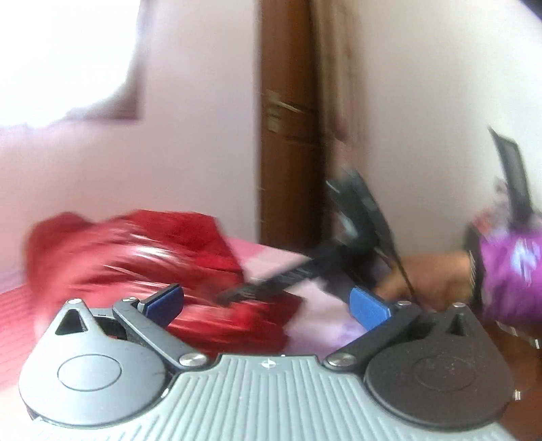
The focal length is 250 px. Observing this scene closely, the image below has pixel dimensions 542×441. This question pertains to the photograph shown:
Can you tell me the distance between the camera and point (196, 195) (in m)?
0.722

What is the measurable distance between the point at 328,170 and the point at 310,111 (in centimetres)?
30.6

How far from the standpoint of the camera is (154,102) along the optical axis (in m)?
0.575

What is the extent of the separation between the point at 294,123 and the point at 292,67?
29.3cm

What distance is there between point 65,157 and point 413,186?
62.68 inches

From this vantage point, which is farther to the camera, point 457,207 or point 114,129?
point 457,207

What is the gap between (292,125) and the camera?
1.030 meters

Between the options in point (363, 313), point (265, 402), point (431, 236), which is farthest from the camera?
point (431, 236)

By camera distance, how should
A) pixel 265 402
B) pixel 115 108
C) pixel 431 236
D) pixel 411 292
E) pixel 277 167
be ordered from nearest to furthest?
pixel 265 402 → pixel 411 292 → pixel 115 108 → pixel 277 167 → pixel 431 236

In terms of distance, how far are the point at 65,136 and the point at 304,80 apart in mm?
1061

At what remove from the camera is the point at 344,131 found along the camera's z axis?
113.1 cm

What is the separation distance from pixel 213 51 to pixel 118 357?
898 mm

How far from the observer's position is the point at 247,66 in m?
0.801

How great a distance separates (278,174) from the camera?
989mm

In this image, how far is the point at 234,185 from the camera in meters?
0.830

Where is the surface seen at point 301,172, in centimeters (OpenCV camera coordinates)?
(14.8, -24.3, 110.9)

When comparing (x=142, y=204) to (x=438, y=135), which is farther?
(x=438, y=135)

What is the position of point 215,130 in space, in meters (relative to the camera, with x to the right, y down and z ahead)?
(-0.170, -0.304, 0.744)

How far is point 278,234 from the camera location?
3.374ft

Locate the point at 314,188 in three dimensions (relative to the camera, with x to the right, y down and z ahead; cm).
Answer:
(22.0, -18.8, 119.9)

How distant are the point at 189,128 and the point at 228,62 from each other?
0.303m

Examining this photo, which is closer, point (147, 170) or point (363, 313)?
point (363, 313)

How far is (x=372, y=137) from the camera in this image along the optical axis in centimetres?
138.4
